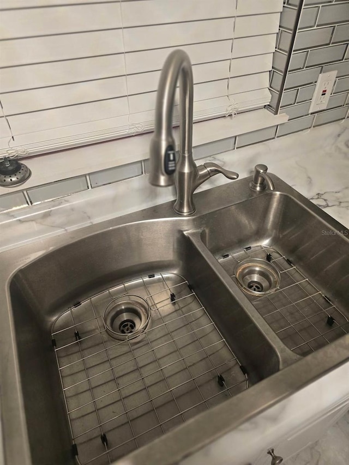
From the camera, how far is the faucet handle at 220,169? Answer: The camera is 112.5 centimeters from the faucet handle at 220,169.
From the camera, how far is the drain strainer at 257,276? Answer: The camera is 121.6 centimeters from the drain strainer at 257,276.
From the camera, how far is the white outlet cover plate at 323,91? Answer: The camera is 131.3 centimeters from the white outlet cover plate at 323,91.
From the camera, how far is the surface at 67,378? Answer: The camera is 102.8 centimeters from the surface at 67,378.
